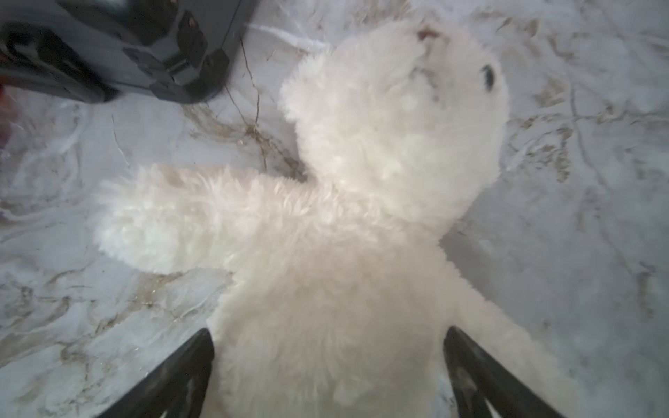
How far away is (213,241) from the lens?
99 millimetres

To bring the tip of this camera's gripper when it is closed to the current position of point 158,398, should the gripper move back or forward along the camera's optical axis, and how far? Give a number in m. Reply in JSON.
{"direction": "back", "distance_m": 0.029}

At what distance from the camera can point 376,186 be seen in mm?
105

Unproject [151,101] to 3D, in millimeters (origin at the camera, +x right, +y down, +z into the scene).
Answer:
(-165, -91, 218)

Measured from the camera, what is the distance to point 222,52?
19.8 centimetres

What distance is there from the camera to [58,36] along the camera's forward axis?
16.1cm

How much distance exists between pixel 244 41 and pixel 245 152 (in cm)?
10.9

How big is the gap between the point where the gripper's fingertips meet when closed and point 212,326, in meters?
0.048

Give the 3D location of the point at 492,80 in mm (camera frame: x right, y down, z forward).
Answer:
(68, -49, 97)

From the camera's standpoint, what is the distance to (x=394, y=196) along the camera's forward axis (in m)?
0.105

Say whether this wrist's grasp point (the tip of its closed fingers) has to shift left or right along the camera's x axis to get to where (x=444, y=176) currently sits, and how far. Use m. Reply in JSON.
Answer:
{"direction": "right", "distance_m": 0.050}

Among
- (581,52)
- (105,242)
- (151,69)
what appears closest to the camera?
(105,242)

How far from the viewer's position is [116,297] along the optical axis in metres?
0.180

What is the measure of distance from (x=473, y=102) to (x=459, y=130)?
0.038 feet

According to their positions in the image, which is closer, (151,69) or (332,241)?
(332,241)

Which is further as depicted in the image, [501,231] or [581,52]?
[581,52]

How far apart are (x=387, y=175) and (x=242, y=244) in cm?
6.9

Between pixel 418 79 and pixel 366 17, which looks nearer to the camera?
pixel 418 79

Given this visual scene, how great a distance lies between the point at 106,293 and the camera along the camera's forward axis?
0.594ft

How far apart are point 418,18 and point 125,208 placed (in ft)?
0.860

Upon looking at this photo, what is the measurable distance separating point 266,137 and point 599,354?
27.0 centimetres

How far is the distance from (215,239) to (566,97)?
0.892 feet

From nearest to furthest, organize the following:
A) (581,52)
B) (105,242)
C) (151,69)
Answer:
(105,242)
(151,69)
(581,52)

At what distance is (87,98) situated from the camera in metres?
0.207

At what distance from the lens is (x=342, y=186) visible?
111 mm

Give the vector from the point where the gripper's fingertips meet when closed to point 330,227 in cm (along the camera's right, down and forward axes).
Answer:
(0.2, -4.1, 1.1)

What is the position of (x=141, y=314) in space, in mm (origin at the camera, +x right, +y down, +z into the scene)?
(-139, 75, 175)
